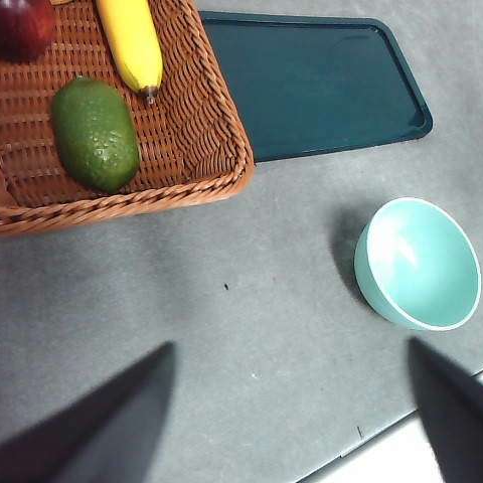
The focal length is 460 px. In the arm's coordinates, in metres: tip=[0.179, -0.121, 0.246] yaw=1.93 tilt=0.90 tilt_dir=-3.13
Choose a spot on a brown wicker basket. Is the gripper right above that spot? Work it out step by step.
Brown wicker basket: at (206, 132)
Going straight down, the gripper lands at: (163, 428)
Gap right in the image ~ -0.002 m
Gap up in the image ~ 0.212 m
Image right, in the arm's axes = (cos(yaw), sin(yaw)) = (cos(1.93), sin(1.93)) = (-0.352, 0.936)
Image up, in the arm's axes = (-sin(yaw), cos(yaw)) = (-0.936, -0.352)
Move = gap right * image right + gap up * image up = -0.002 * (-0.352, 0.936) + 0.212 * (-0.936, -0.352) = (-0.198, -0.076) m
Target = tip + move = (0.179, -0.121) + (-0.198, -0.076) = (-0.019, -0.197) m
Distance to move = sqrt((-0.198)**2 + (-0.076)**2) = 0.212 m
Lined up (within 0.02 m)? 0.212 >= 0.02, so no
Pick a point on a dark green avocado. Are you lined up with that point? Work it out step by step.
Dark green avocado: at (96, 134)
Going straight down, the gripper lands at: (163, 428)
Gap right in the image ~ -0.076 m
Gap up in the image ~ 0.168 m
Image right, in the arm's axes = (cos(yaw), sin(yaw)) = (cos(1.93), sin(1.93)) = (-0.352, 0.936)
Image up, in the arm's axes = (-sin(yaw), cos(yaw)) = (-0.936, -0.352)
Move = gap right * image right + gap up * image up = -0.076 * (-0.352, 0.936) + 0.168 * (-0.936, -0.352) = (-0.130, -0.130) m
Target = tip + move = (0.179, -0.121) + (-0.130, -0.130) = (0.049, -0.251) m
Distance to move = sqrt((-0.130)**2 + (-0.130)**2) = 0.184 m
Lined up (within 0.02 m)? 0.184 >= 0.02, so no
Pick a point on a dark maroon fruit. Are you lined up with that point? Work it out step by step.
Dark maroon fruit: at (9, 24)
Going straight down, the gripper lands at: (163, 428)
Gap right in the image ~ -0.143 m
Gap up in the image ~ 0.240 m
Image right, in the arm's axes = (cos(yaw), sin(yaw)) = (cos(1.93), sin(1.93)) = (-0.352, 0.936)
Image up, in the arm's axes = (-sin(yaw), cos(yaw)) = (-0.936, -0.352)
Move = gap right * image right + gap up * image up = -0.143 * (-0.352, 0.936) + 0.240 * (-0.936, -0.352) = (-0.174, -0.218) m
Target = tip + move = (0.179, -0.121) + (-0.174, -0.218) = (0.005, -0.339) m
Distance to move = sqrt((-0.174)**2 + (-0.218)**2) = 0.279 m
Lined up (within 0.02 m)? 0.279 >= 0.02, so no
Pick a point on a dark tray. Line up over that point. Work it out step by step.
Dark tray: at (311, 85)
Going straight down, the gripper lands at: (163, 428)
Gap right in the image ~ 0.108 m
Gap up in the image ~ 0.339 m
Image right, in the arm's axes = (cos(yaw), sin(yaw)) = (cos(1.93), sin(1.93)) = (-0.352, 0.936)
Image up, in the arm's axes = (-sin(yaw), cos(yaw)) = (-0.936, -0.352)
Move = gap right * image right + gap up * image up = 0.108 * (-0.352, 0.936) + 0.339 * (-0.936, -0.352) = (-0.355, -0.018) m
Target = tip + move = (0.179, -0.121) + (-0.355, -0.018) = (-0.176, -0.139) m
Distance to move = sqrt((-0.355)**2 + (-0.018)**2) = 0.355 m
Lined up already (within 0.02 m)? 0.355 >= 0.02, so no
